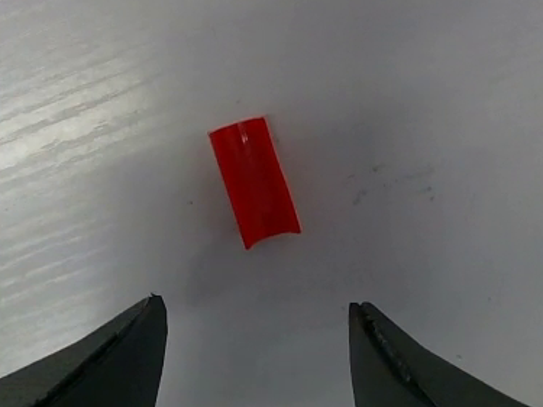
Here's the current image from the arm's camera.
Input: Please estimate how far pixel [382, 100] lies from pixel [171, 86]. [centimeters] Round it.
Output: 6 centimeters
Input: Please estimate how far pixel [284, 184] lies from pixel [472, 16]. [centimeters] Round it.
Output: 7 centimeters
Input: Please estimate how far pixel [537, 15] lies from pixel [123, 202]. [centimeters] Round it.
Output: 13 centimeters
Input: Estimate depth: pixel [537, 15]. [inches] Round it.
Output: 7 inches
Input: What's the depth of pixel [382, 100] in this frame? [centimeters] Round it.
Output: 17 centimeters
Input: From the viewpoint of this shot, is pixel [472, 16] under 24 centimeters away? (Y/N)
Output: Y
